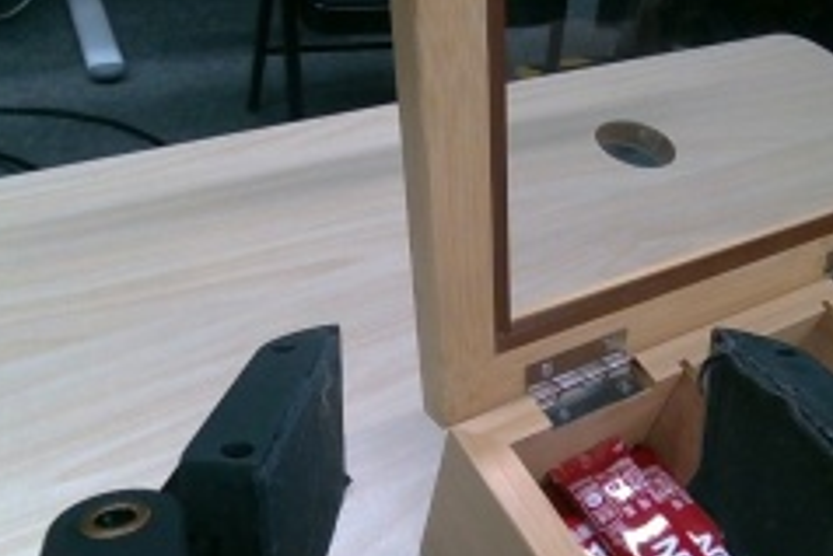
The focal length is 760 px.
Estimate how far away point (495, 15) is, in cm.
16.7
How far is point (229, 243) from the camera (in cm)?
35.1
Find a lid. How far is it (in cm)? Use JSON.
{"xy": [733, 148], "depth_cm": 24.1}
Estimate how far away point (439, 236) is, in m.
0.183
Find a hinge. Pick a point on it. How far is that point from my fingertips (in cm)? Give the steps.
Where the fingertips would meet: at (526, 400), depth ≈ 11.4 cm
Hinge: at (582, 379), depth ≈ 22.7 cm
Forward = object depth - fingertip depth = 22.7 - 11.4 = 11.3 cm
Right of the fingertips ≈ 2.6 cm
Down from the fingertips ≈ 0.1 cm
Straight-line distance = √(forward² + right² + down²) = √(11.3² + 2.6² + 0.1²) = 11.6 cm
